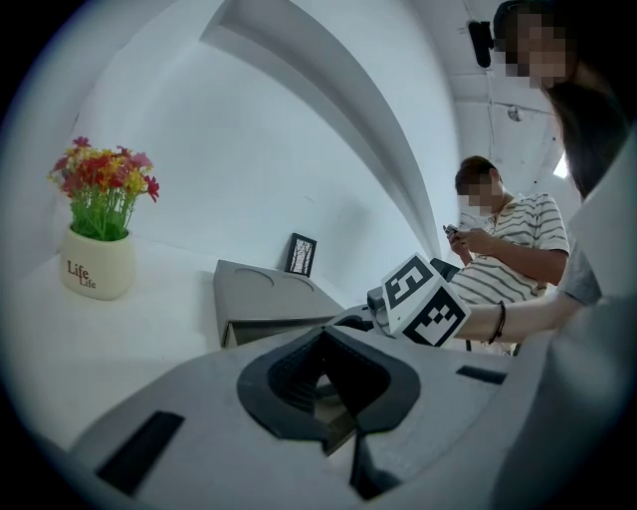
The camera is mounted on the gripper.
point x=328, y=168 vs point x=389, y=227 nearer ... point x=328, y=168
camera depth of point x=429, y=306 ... 10.5 centimeters
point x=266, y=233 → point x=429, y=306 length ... 47.1 centimeters
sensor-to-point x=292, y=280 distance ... 36.2 centimeters
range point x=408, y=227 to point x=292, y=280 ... 121.1 centimeters
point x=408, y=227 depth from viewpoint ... 118.6 centimeters
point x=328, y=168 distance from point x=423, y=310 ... 56.8 centimeters
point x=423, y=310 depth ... 10.6 centimeters
